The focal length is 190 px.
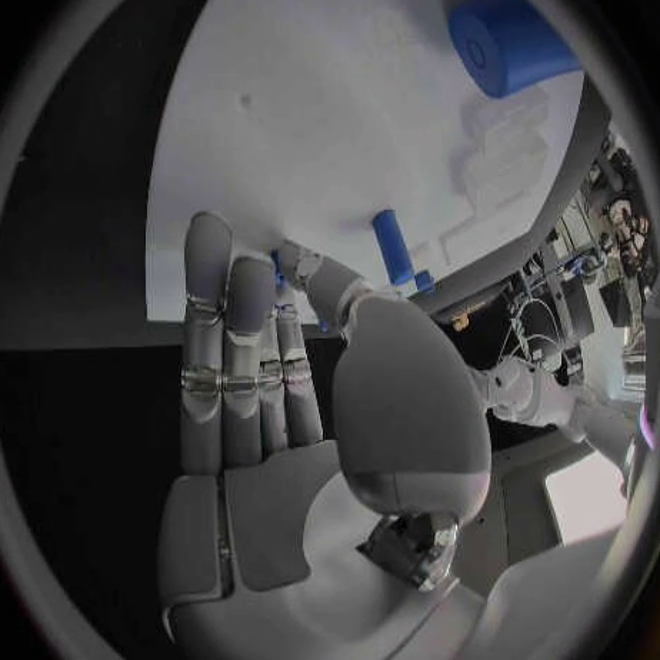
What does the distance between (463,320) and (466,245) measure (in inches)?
82.25

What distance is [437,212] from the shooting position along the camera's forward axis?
135 mm

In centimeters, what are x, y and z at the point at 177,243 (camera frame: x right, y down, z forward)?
(-8.3, -3.9, 8.1)

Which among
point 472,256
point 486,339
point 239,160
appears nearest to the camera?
point 239,160

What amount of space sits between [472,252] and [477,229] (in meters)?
0.072

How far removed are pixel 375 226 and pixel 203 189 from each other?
0.322 ft

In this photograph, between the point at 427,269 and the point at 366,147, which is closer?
the point at 366,147

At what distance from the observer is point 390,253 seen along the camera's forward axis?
0.353ft

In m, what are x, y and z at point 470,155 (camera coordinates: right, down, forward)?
(0.090, -0.088, 0.083)

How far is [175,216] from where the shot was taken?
6.8 cm

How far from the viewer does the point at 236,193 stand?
73 mm

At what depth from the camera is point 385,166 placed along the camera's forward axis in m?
0.087

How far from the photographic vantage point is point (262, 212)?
0.289ft

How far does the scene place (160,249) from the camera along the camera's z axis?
0.079 m

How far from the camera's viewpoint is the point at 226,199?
0.073 m

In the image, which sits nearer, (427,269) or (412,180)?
(412,180)

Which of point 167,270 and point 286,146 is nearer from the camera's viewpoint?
point 286,146

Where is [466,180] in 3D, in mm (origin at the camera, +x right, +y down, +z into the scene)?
(100, -86, 103)

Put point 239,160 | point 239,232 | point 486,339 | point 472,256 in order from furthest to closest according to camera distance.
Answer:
point 486,339 > point 472,256 > point 239,232 > point 239,160

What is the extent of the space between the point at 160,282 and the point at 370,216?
0.152m

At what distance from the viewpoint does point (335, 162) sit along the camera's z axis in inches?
3.03

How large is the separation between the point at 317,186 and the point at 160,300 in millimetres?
144

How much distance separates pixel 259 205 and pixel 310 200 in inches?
1.06
